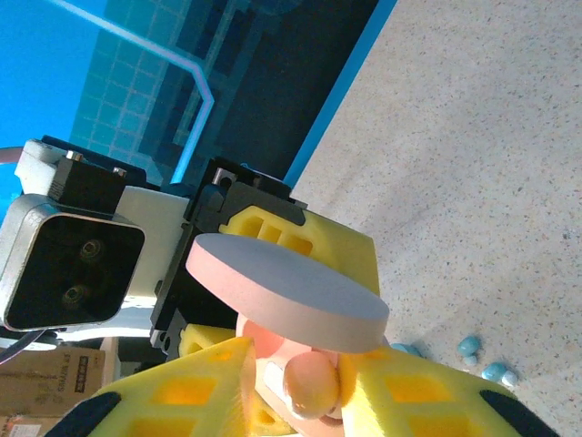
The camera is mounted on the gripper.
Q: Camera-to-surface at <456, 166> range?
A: 42.3 cm.
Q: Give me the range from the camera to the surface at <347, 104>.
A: 65.3 cm.
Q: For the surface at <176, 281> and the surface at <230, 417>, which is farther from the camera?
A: The surface at <176, 281>.
